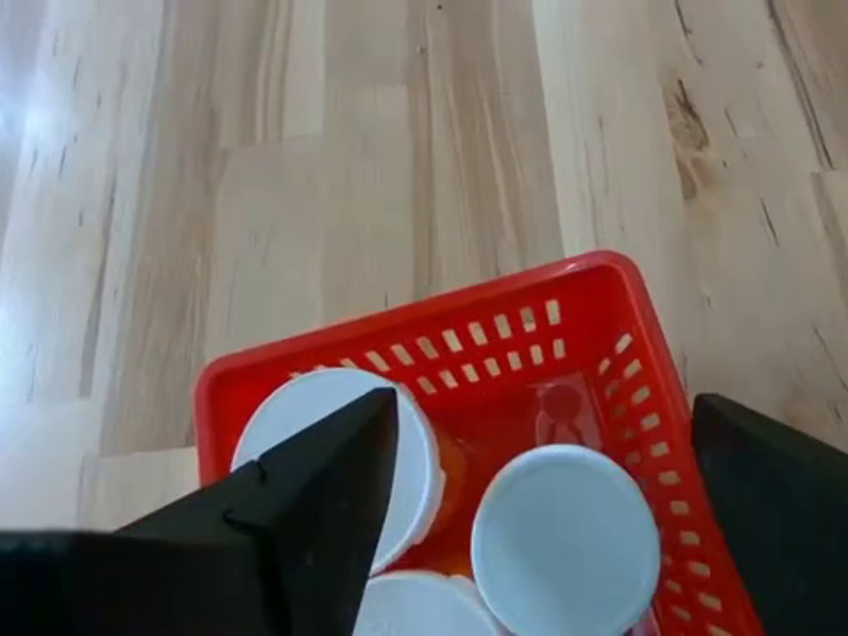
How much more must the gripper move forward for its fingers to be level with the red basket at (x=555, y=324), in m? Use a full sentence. Counting only the direction the gripper points, the red basket at (x=555, y=324) is ahead of the jaw tips by 0.046 m.
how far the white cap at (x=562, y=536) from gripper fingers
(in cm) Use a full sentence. Measured at the fingertips, my distance to the white cap at (x=562, y=536) is 2.1 cm.
